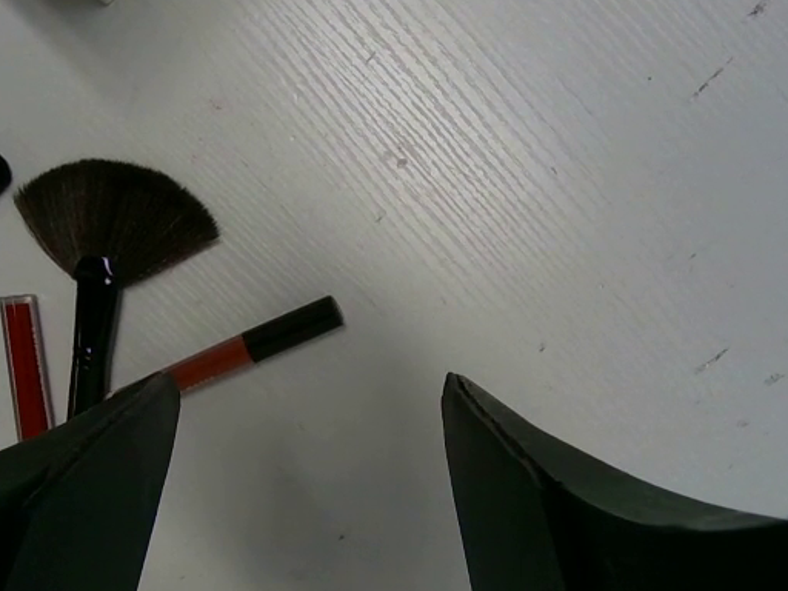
To drag a selection box from the center of the fan brush located at (x=116, y=220) to the center of the red-and-black stick located at (x=250, y=348) in top-origin pixel coordinates, would the y displacement be negative or positive? Answer in JSON.

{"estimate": "positive"}

If the gripper drifted off the fan brush located at (x=116, y=220) and ended up over the red-and-black stick located at (x=250, y=348), which way did it drift, right or left? Answer in JSON.

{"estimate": "right"}

Looking at a see-through print of this image from behind, is the fan brush located at (x=116, y=220) to the left or right of the red-and-black stick located at (x=250, y=348)? Answer in JSON.

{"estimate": "right"}

